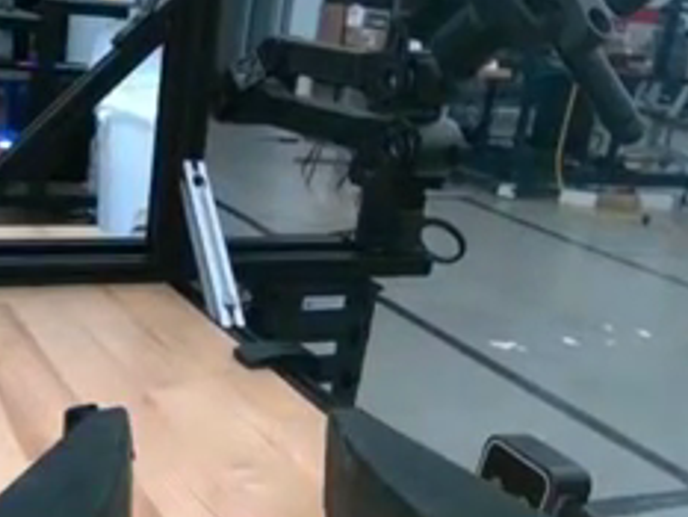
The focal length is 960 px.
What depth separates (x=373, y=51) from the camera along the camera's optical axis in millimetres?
904

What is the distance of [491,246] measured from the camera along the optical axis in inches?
196.75

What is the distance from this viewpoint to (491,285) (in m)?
4.407

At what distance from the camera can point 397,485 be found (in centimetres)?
8.6

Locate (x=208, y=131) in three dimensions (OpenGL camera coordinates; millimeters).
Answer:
(-116, 107, -804)

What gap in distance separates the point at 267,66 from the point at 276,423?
1.631 ft

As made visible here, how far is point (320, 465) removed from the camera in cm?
54.6

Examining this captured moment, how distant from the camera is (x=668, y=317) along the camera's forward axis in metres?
4.335

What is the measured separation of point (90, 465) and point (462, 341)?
3.583 m

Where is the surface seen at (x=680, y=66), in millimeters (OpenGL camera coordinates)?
(1720, 1004, -5518)

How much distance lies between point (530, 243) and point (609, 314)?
0.986 meters

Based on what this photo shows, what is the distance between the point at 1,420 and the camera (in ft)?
1.711

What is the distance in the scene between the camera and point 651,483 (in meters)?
2.810

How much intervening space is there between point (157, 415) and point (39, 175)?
26.4 cm

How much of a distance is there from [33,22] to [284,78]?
11.126 ft

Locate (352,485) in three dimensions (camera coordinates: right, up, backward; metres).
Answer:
(0.001, -0.022, -0.095)

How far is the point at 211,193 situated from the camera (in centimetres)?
80.2

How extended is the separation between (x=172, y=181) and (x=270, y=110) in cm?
18.8
